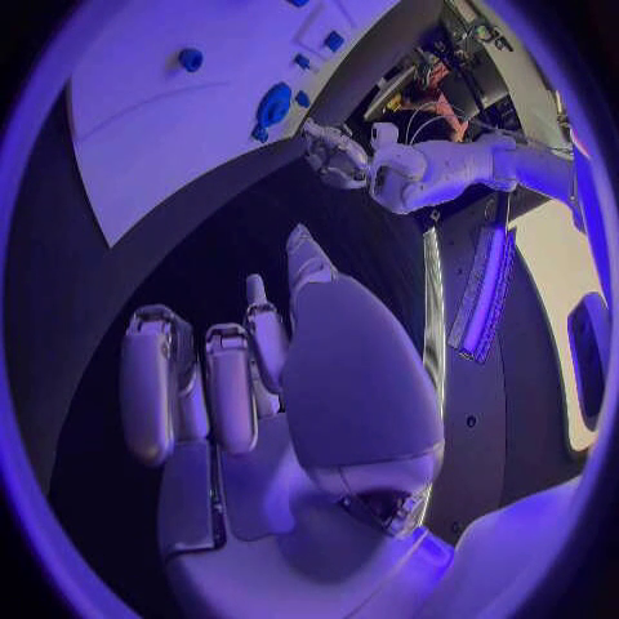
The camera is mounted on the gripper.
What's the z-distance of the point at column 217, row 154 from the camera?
The point at column 217, row 154 sits about 189 mm away.
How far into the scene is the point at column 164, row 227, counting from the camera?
Estimated at 204 mm.
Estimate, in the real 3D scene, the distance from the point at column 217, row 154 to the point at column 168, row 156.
About 86 mm, straight-line.
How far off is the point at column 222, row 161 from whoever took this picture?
Maybe 213 mm.
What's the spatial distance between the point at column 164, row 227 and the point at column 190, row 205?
Estimated: 54 mm.
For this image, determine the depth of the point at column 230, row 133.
It's roughly 176 mm from the lens.
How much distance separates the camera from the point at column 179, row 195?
191 mm or so.
